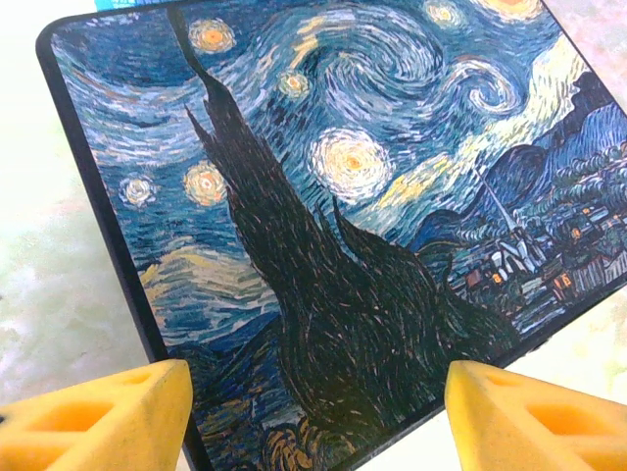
Estimate how far from the lens the spot at (x=573, y=403) is.
(A) 13 centimeters
(B) 23 centimeters
(C) 7 centimeters
C
Do you think the spot at (x=486, y=216) or the spot at (x=205, y=265) is closer to the camera?
(A) the spot at (x=486, y=216)
(B) the spot at (x=205, y=265)
B
How far is the spot at (x=289, y=98) from me, looking through this camera?
(A) 22 centimeters
(B) 33 centimeters
(C) 10 centimeters
(D) 15 centimeters
D
In this image, which is closer: the spot at (x=550, y=258) or the spot at (x=606, y=126)?
(A) the spot at (x=606, y=126)
(B) the spot at (x=550, y=258)
B
what depth is the spot at (x=134, y=452) at
(A) 4 centimeters
(B) 7 centimeters
B
From the spot at (x=486, y=216), how far is the spot at (x=205, y=265)?
(A) 3 centimeters
(B) 20 centimeters
(C) 11 centimeters
(D) 6 centimeters
C
